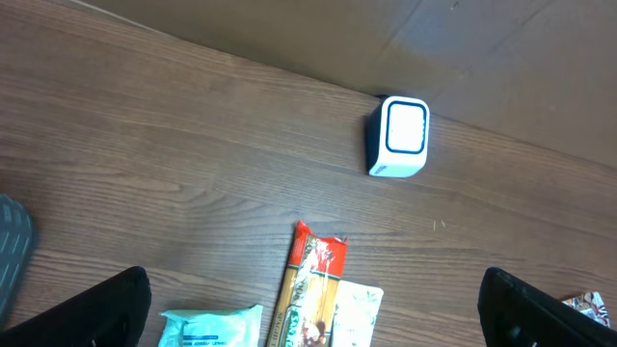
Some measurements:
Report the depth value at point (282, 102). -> Around 22.2 inches.
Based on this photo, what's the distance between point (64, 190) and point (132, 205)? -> Around 3.6 inches.
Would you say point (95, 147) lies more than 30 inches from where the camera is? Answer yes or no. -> No.
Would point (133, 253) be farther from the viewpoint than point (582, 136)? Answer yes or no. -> No.
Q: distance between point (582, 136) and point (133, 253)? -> Around 33.4 inches.
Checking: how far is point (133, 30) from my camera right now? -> Around 20.9 inches.
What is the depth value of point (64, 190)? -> Around 17.1 inches.
